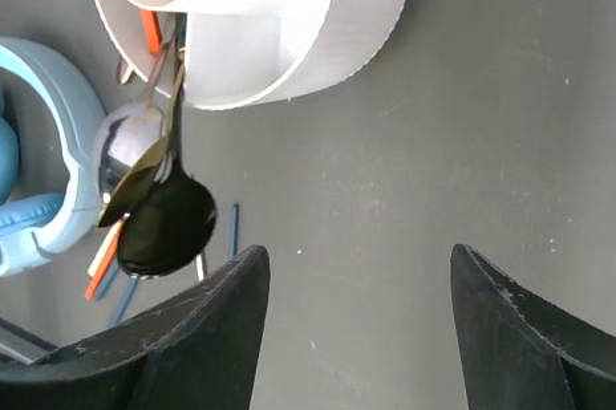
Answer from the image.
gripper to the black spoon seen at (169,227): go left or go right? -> Left.
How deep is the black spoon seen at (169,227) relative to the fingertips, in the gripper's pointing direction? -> Approx. 4 centimeters.
